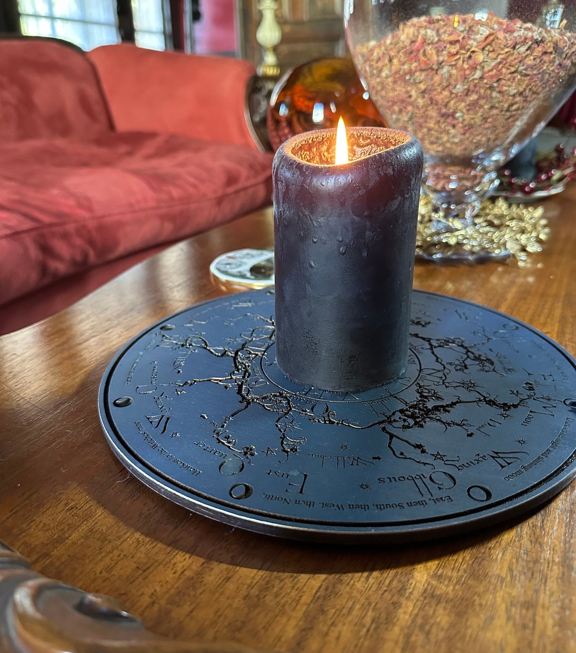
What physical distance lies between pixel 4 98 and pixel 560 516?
1.97 meters

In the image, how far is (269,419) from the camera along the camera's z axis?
0.39 metres

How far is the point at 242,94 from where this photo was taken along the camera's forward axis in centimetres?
185

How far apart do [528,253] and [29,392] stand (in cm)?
67

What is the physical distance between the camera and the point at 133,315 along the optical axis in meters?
0.61

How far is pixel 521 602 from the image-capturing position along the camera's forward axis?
0.28 metres

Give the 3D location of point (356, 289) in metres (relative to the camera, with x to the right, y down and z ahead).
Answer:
(0.05, -0.03, 0.40)

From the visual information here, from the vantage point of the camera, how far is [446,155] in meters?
0.79

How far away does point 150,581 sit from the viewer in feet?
0.96

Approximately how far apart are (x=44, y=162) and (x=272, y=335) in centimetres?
132

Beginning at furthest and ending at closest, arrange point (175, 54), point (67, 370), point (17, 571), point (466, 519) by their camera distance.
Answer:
point (175, 54) > point (67, 370) > point (466, 519) > point (17, 571)

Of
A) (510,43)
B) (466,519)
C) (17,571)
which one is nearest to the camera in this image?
(17,571)

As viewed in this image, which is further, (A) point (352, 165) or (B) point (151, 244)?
(B) point (151, 244)

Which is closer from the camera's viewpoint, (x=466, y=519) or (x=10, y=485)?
(x=466, y=519)

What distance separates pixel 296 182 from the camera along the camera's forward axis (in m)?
0.38

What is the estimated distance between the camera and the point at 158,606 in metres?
0.28

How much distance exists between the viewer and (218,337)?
513 mm

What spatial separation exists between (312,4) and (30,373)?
462 centimetres

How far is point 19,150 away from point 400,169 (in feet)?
5.20

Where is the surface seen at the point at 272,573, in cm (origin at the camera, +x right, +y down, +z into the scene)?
(-1, 13, 30)

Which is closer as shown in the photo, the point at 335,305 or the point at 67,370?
the point at 335,305

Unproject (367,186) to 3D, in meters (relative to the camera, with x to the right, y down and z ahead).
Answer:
(0.05, -0.09, 0.37)

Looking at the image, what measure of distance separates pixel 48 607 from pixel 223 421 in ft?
0.60
